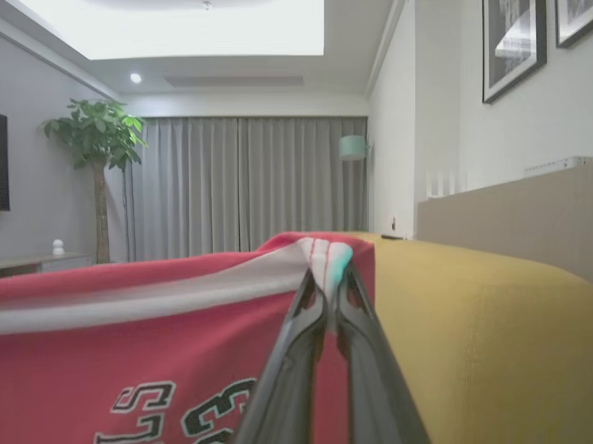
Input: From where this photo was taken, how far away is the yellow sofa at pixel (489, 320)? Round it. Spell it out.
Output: forty-nine centimetres
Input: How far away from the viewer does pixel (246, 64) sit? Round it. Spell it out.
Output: three hundred twenty-nine centimetres
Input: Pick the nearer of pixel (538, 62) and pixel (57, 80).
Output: pixel (538, 62)
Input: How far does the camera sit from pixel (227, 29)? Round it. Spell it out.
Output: two hundred seventy centimetres
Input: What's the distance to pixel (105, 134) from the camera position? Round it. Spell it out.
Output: three hundred three centimetres
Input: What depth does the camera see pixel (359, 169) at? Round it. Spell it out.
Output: three hundred seventy-one centimetres
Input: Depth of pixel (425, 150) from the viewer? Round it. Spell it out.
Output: one hundred seventy-eight centimetres
